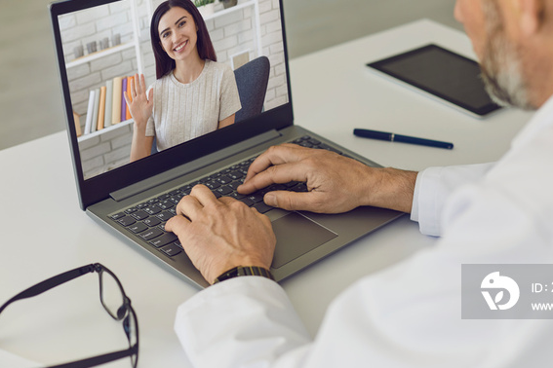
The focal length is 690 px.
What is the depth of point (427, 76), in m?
1.49
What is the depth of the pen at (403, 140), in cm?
124.5
